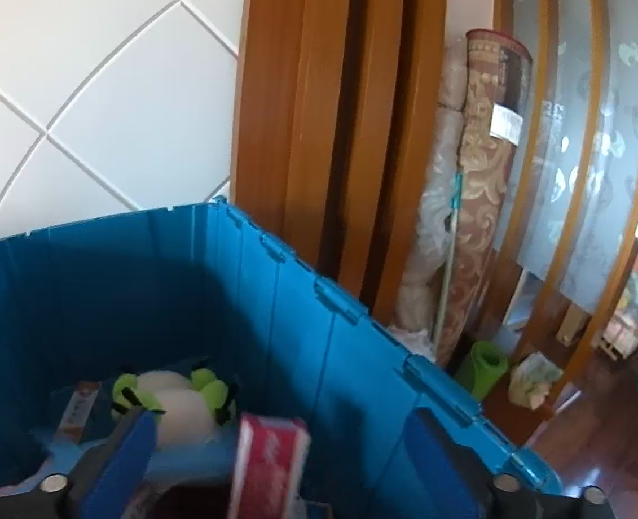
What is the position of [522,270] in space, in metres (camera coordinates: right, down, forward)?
(0.742, 0.011, 1.113)

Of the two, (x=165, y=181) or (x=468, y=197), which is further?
(x=468, y=197)

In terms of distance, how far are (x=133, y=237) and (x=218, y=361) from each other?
0.24 metres

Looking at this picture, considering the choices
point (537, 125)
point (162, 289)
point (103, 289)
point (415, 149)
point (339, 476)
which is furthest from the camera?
point (537, 125)

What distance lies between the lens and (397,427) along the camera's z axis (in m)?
0.22

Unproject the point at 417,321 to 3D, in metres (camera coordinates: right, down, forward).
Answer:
(0.297, 0.177, 1.008)

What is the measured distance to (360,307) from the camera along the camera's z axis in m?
0.26

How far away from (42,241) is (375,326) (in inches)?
17.91

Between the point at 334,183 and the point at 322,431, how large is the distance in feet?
1.91

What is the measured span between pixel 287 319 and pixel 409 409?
6.32 inches

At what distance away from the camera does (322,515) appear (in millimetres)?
248

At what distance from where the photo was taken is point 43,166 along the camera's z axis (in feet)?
1.84

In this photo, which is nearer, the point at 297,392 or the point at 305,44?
the point at 297,392

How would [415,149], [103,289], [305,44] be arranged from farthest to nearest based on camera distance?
[415,149], [305,44], [103,289]

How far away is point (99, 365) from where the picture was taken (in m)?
0.47

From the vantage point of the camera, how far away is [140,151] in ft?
2.17

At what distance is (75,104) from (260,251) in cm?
57.3

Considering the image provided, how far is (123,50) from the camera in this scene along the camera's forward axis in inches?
21.71

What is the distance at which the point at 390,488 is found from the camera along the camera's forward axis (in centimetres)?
21.7

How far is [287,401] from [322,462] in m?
0.08

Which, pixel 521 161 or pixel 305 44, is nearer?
pixel 305 44

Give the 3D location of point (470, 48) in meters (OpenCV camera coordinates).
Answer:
(0.437, -0.610, 0.789)

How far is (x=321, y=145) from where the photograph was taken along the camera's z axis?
0.70m
